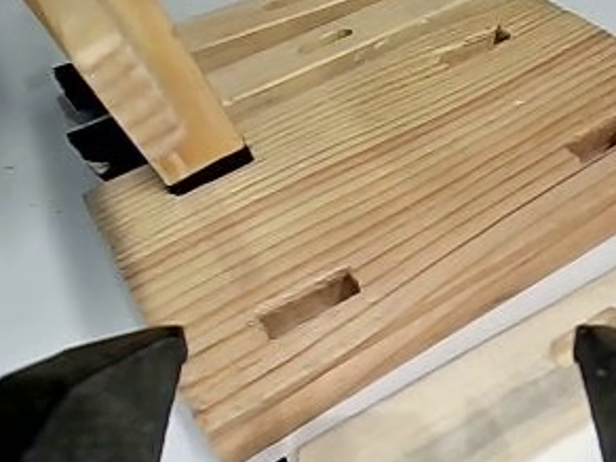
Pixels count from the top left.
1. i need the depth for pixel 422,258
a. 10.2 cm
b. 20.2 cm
b
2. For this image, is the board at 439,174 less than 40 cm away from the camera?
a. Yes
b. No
a
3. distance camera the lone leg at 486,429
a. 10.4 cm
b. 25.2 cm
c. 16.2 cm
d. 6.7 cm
c
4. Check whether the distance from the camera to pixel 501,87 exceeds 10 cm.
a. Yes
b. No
a
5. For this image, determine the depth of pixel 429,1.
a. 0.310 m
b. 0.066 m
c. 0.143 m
a
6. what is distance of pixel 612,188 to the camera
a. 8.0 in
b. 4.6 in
a
